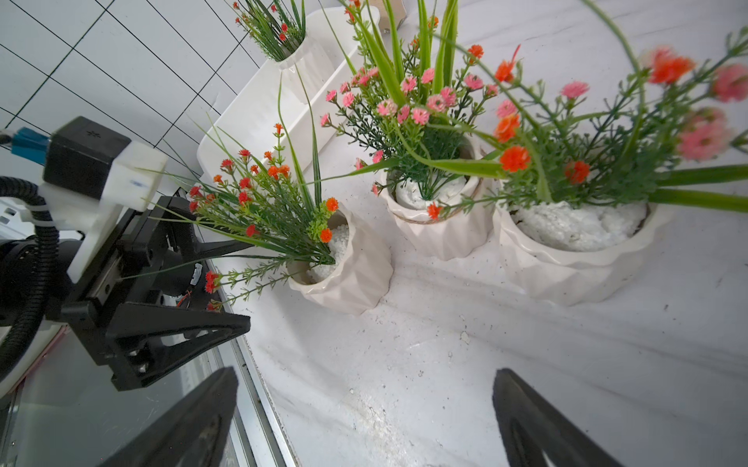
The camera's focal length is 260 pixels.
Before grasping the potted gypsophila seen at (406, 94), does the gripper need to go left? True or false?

False.

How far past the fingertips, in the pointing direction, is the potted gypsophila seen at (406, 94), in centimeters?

11.7 cm more.

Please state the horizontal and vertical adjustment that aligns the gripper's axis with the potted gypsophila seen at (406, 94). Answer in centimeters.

Move 2.5 cm to the right and 8.7 cm up.

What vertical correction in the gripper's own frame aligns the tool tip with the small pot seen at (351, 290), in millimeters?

The gripper's vertical error to the small pot seen at (351, 290), expressed in its own frame, is 59 mm down.

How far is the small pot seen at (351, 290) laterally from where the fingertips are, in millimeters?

About 12 mm to the left.

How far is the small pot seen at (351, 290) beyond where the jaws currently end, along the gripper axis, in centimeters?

About 12.4 cm.

